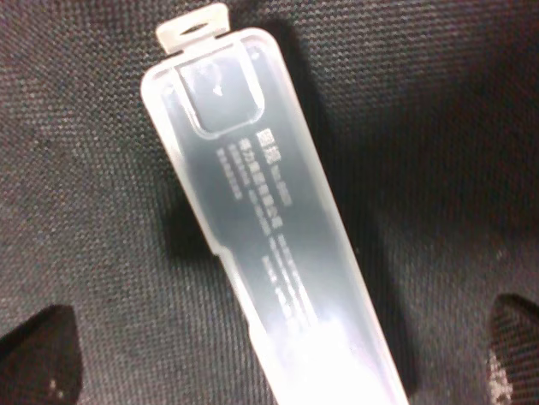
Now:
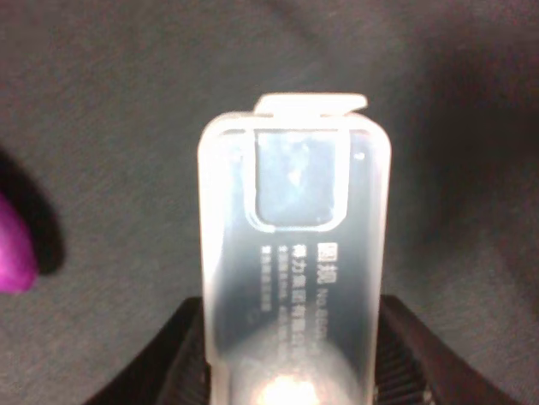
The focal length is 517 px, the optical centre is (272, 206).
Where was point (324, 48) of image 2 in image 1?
out of view
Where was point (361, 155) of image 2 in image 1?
moved
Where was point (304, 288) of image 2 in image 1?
moved
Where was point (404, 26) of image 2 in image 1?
out of view
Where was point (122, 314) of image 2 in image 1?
out of view
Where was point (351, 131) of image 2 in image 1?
moved
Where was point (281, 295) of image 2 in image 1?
moved
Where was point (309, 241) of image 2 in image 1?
moved
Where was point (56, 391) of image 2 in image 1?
out of view
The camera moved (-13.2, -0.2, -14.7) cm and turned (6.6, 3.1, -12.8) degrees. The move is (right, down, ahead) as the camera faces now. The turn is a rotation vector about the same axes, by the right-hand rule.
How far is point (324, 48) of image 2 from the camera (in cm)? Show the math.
Same point in image 1: out of view, so can't triangulate
Estimated depth ≈ 25.5 cm
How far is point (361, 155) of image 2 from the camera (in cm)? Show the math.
Same point in image 1: it moved, so can't triangulate
Estimated depth ≈ 9.1 cm
